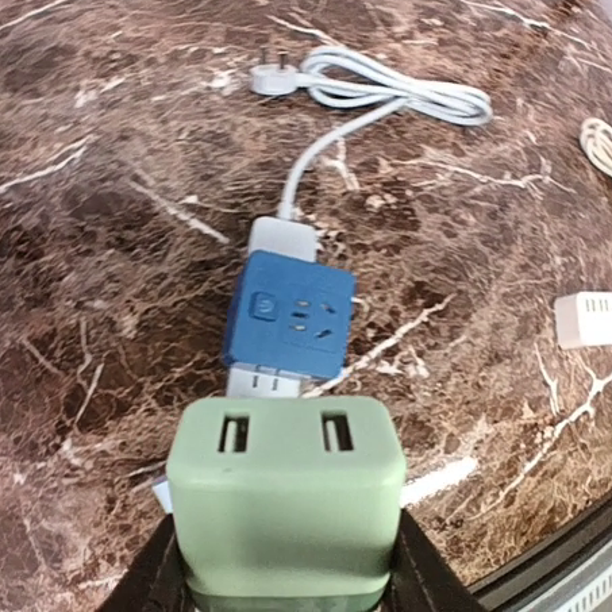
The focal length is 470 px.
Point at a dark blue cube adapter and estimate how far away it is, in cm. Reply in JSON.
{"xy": [289, 311], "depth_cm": 23.7}
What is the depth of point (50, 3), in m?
0.339
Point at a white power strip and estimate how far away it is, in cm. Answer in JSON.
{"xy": [591, 318], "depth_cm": 35.7}
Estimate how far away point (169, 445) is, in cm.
28.9
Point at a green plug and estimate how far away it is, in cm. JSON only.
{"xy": [287, 484], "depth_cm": 6.8}
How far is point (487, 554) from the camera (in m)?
0.319
